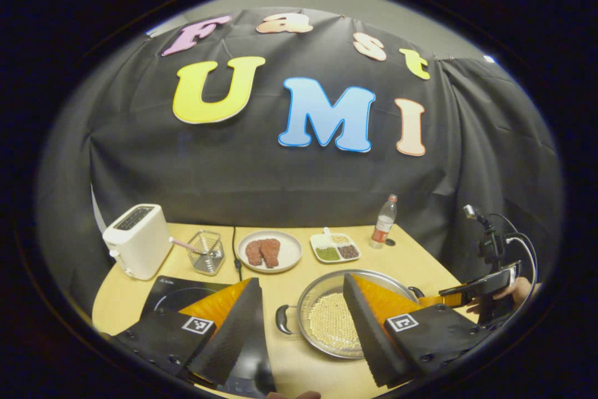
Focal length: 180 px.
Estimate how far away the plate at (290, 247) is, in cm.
59.3
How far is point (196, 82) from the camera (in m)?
0.429
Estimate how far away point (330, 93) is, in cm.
53.7
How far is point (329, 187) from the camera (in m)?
0.670
